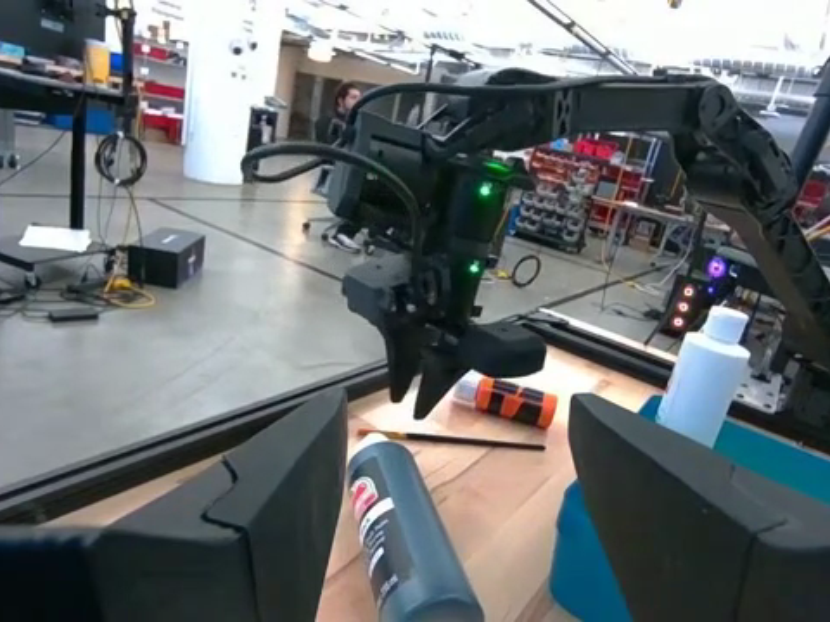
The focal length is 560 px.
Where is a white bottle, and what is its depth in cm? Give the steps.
Position in the image: (713, 360)
Edge pixels: (679, 358), (738, 385)
Size in pixels = sqrt((738 - 679)^2 + (385 - 358)^2) = 65 px
Actual size: about 4.9 cm
Depth = focal length * actual size / size in pixels = 560 * 4.9 / 65 = 42.2 cm
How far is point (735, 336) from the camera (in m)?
0.437
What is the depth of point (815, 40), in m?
4.363
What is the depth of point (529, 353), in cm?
39.9
